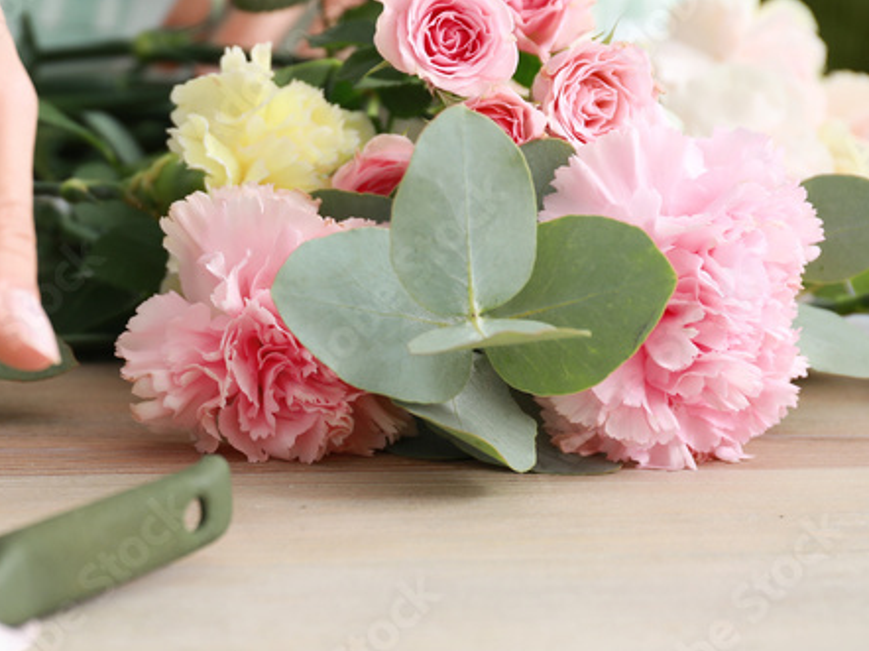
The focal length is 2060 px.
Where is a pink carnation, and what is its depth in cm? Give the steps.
Position in the image: (708, 305)
Edges: (681, 467), (704, 140)
Span in the image = sqrt((704 - 681)^2 + (467 - 140)^2) = 328 px
Physical span: about 7.4 cm
Distance = focal length * physical span / span in the image = 2060 * 7.4 / 328 = 46.5 cm
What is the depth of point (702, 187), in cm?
46.5
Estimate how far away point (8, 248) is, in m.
0.402
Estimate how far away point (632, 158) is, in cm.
46.5
